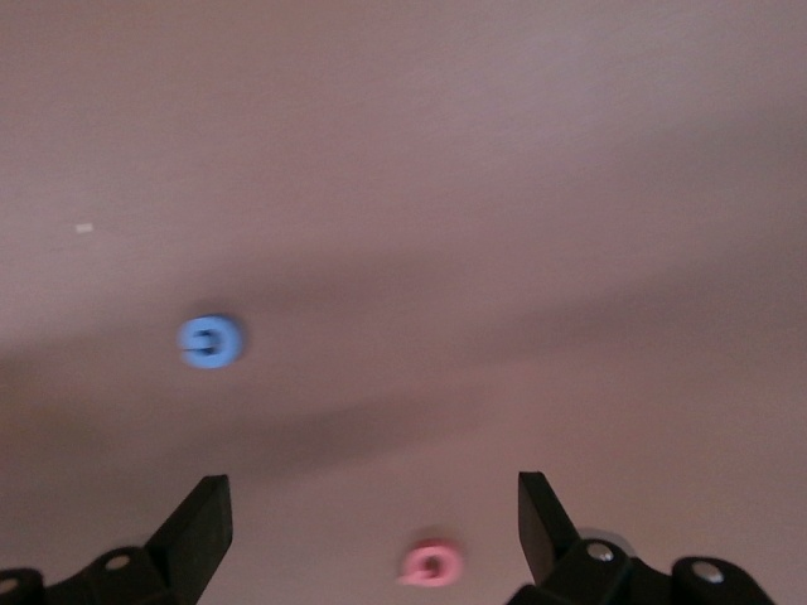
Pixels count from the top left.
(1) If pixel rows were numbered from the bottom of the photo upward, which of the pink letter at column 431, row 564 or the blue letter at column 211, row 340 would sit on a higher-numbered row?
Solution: The blue letter
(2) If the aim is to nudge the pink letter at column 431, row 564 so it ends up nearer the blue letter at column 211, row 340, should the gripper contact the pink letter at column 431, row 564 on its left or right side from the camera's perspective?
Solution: Right
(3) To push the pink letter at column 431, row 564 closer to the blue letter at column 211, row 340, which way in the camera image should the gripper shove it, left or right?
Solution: Left
